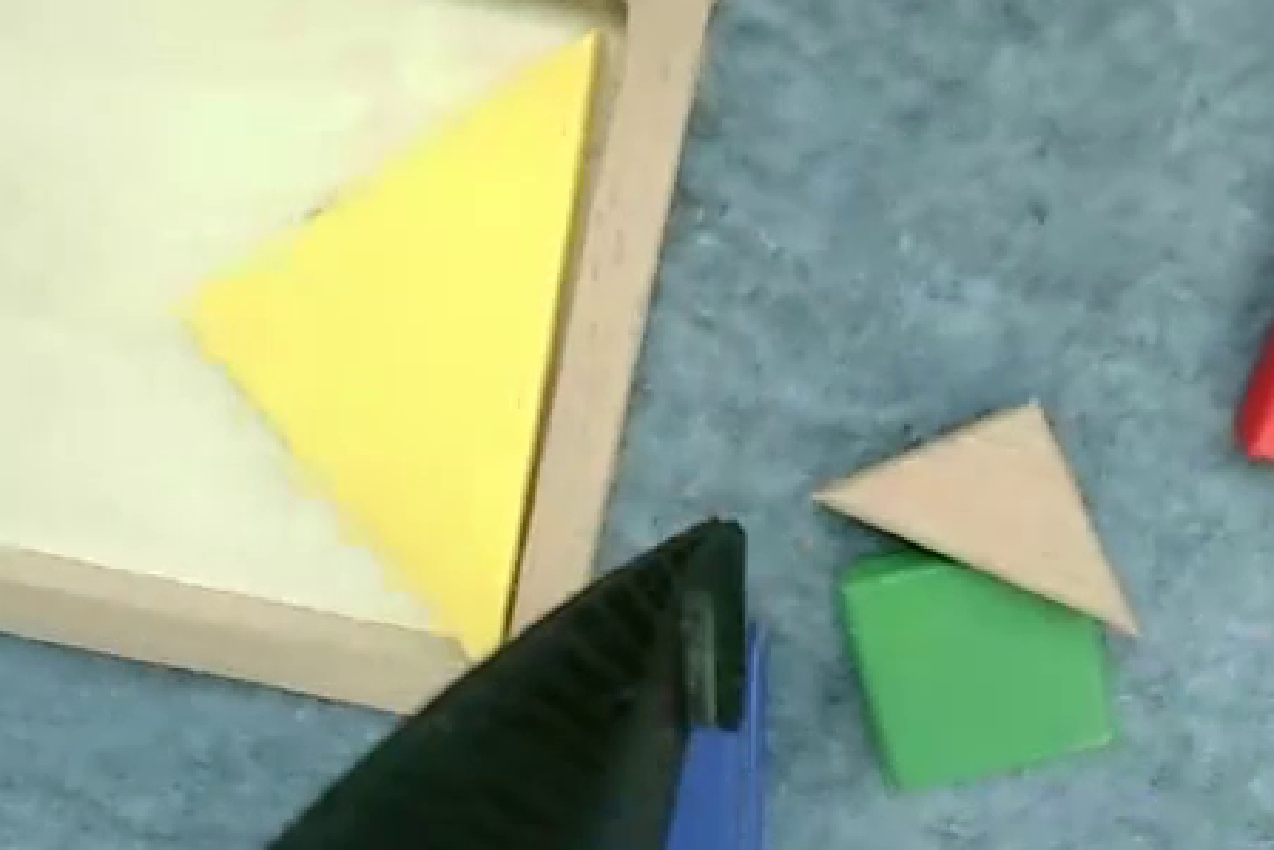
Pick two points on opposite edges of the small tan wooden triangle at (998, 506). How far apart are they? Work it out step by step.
Actual span ≈ 2.4 cm
Edge pixels: (973, 567), (1040, 410)
Span in pixels = √((1040 − 973)² + (567 − 410)²) = 171 px
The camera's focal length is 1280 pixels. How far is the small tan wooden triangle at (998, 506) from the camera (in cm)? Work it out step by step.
Distance = focal length × actual span / span in pixels = 1280 × 2.4 / 171 = 18.0 cm
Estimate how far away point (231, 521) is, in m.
0.188
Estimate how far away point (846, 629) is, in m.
0.198
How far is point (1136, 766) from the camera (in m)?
0.206
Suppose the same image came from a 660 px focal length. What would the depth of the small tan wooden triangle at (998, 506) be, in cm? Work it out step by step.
Distance = focal length × actual span / span in pixels = 660 × 2.4 / 171 = 9.3 cm
